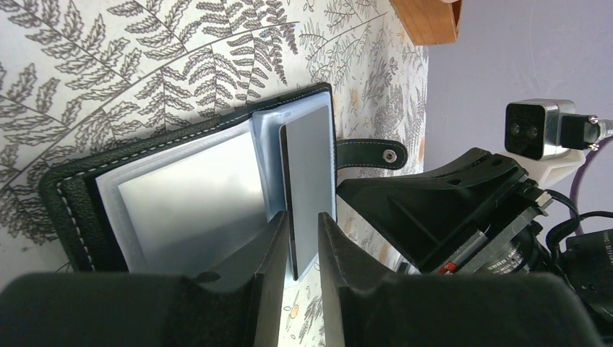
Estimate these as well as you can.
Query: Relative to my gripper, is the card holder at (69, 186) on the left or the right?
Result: left
